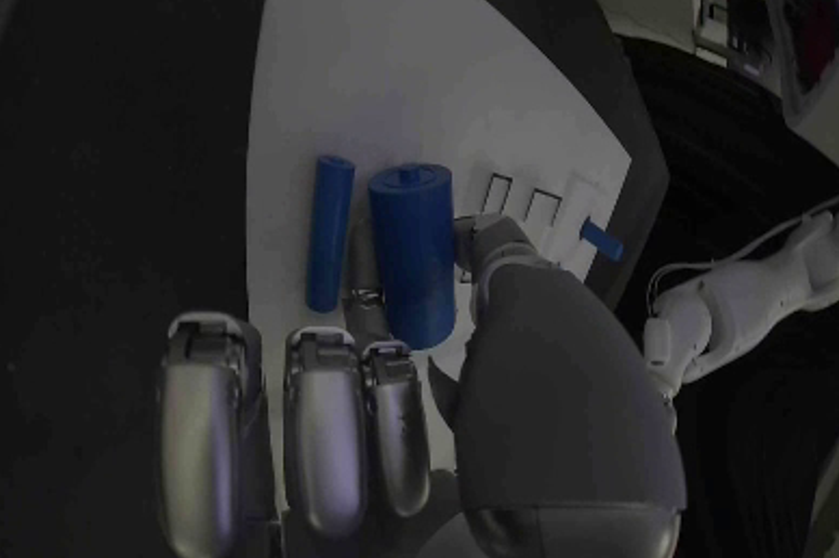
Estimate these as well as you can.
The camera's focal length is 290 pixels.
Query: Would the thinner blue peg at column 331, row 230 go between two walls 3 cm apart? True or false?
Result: True
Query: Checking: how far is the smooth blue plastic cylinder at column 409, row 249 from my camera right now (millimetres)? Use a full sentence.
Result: From the lens, the smooth blue plastic cylinder at column 409, row 249 is about 110 mm away.
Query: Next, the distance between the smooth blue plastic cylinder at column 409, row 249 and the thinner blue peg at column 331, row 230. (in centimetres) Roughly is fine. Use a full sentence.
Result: A straight line from the smooth blue plastic cylinder at column 409, row 249 to the thinner blue peg at column 331, row 230 would be 3 cm long.
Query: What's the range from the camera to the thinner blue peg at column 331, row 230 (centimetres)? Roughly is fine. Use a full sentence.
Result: In this image, the depth of the thinner blue peg at column 331, row 230 is roughly 11 cm.
